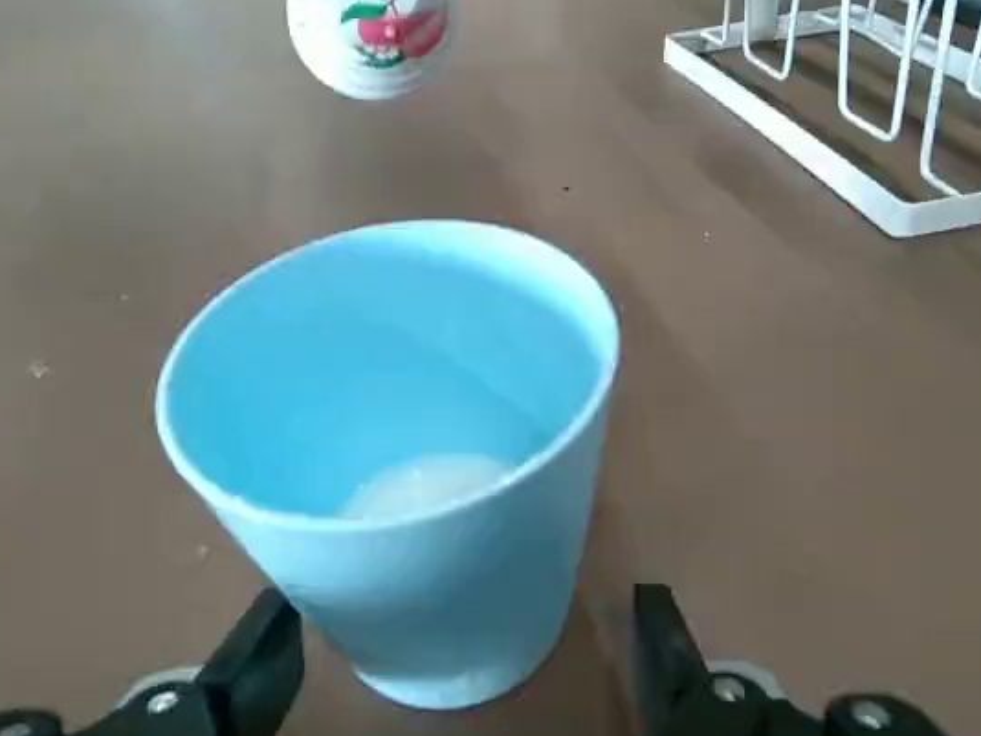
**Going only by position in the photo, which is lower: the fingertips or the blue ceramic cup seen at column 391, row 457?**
The fingertips

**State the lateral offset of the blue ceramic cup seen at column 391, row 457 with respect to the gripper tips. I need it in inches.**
Left by 0.8 inches

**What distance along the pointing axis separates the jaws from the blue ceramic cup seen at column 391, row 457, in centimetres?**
1.9 centimetres

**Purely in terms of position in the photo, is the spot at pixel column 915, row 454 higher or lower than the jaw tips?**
Higher

